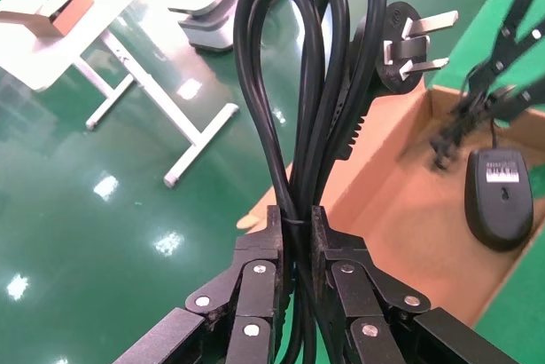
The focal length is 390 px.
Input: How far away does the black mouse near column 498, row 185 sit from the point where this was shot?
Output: Roughly 15.1 in
